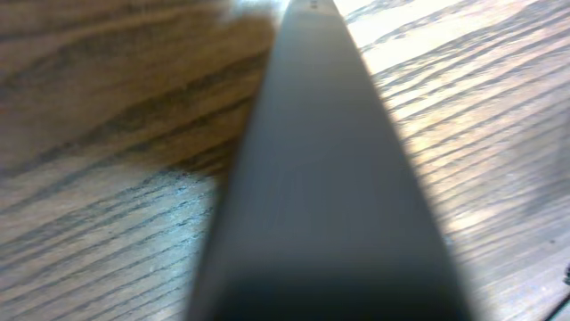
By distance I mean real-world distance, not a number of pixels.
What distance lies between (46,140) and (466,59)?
13.9cm

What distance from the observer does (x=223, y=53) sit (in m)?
0.080

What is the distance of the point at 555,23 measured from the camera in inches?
4.47

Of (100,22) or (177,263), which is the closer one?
(100,22)

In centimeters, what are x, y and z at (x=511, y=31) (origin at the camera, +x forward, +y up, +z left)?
(10.9, 4.9, -8.6)

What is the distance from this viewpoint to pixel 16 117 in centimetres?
7.2

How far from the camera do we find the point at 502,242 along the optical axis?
18.5cm

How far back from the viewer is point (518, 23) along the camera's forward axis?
10.8 cm

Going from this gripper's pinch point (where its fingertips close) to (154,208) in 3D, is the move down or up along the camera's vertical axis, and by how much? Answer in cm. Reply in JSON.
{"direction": "up", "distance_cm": 1.8}

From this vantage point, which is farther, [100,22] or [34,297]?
[34,297]

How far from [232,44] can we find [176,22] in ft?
0.048

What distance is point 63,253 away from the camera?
9.3cm

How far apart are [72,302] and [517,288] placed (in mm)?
295

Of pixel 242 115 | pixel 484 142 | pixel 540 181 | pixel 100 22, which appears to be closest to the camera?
pixel 100 22

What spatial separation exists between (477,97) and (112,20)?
0.131 m

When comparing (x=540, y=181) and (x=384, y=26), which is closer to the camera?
(x=384, y=26)

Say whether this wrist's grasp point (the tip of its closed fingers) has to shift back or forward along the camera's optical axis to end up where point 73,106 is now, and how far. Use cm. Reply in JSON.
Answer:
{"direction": "back", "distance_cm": 2.1}

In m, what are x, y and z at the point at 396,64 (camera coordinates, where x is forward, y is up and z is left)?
(0.099, 0.033, -0.038)

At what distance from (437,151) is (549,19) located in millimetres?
64

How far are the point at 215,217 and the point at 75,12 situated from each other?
71mm

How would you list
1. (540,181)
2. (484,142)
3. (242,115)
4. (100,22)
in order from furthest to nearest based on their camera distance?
(540,181) → (484,142) → (242,115) → (100,22)

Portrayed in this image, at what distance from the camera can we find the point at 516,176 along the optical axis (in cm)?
15.4

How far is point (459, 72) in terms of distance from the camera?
10.9cm

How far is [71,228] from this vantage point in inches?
3.53

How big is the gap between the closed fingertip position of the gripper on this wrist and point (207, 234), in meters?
0.031

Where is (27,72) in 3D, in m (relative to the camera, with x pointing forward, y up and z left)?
(0.068, 0.021, 0.062)

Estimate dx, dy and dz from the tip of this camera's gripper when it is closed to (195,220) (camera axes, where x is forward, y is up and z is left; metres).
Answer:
(0.007, 0.013, 0.031)
